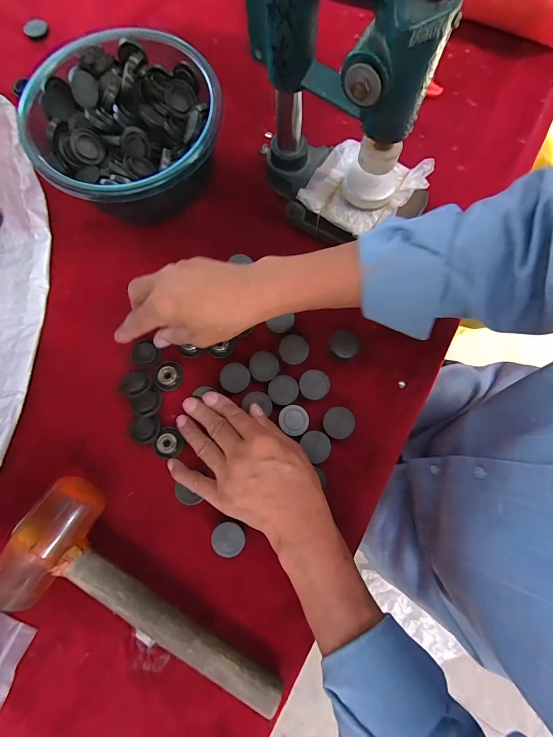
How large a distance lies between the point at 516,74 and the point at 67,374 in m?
0.675

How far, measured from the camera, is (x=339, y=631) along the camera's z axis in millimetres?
243

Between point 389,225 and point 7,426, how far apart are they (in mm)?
411

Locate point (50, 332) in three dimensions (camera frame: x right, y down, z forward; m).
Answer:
(-0.253, -0.040, 0.367)

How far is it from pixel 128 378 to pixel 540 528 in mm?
377

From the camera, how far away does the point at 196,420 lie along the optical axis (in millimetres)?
333

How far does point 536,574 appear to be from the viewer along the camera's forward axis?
8.20 inches

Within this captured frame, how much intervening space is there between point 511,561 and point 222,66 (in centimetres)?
64.9

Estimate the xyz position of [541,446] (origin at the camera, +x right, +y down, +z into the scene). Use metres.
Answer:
(0.206, 0.061, 0.256)

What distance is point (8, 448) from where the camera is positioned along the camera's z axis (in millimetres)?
336

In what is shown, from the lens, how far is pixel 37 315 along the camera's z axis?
14.57 inches

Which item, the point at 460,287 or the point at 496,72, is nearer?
the point at 460,287

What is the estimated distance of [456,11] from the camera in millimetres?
203

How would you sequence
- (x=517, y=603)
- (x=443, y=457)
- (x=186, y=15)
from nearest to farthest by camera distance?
(x=517, y=603), (x=443, y=457), (x=186, y=15)

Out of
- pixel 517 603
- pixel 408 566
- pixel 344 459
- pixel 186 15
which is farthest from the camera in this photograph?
pixel 186 15

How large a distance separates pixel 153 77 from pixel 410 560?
630mm

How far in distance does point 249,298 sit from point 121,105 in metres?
0.269

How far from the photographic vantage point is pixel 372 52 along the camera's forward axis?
229 millimetres

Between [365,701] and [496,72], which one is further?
[496,72]

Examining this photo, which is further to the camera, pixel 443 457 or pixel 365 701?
pixel 443 457

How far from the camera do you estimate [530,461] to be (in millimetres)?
259

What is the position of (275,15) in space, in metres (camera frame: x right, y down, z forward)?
(-0.001, -0.265, 0.245)

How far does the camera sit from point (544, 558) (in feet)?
0.693
